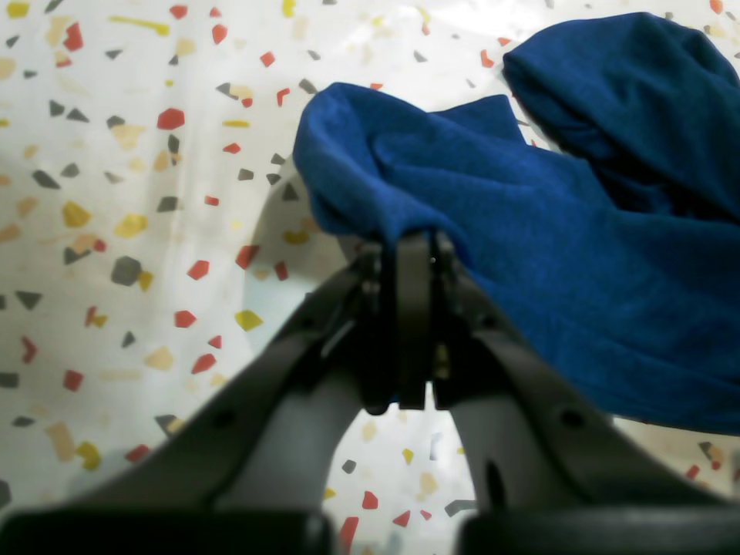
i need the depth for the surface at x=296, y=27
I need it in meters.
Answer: 0.241 meters
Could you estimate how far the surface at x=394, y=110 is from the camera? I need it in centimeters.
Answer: 19.6 centimeters
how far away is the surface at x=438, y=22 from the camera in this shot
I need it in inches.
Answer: 10.0 inches
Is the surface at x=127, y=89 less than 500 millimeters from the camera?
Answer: yep
